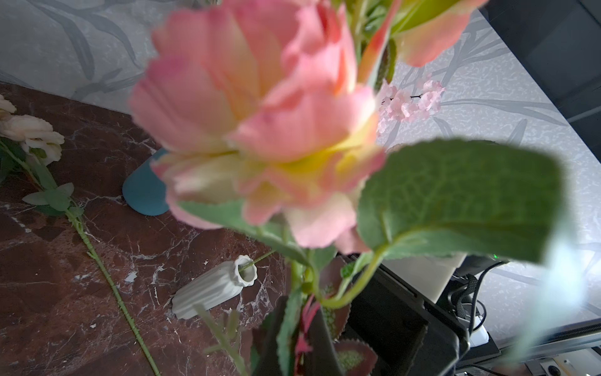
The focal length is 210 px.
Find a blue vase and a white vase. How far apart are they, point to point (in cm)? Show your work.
Blue vase: pixel (145, 190), depth: about 41.2 cm
White vase: pixel (213, 287), depth: about 36.5 cm
Difference in the image plane: about 22.1 cm
Depth difference = 41.2 - 36.5 = 4.7 cm
Straight-line distance = sqrt(difference in the image plane^2 + depth difference^2) = sqrt(22.1^2 + 4.7^2) = 22.6 cm
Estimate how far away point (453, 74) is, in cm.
70.4
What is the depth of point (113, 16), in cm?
38.2
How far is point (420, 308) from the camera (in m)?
0.146
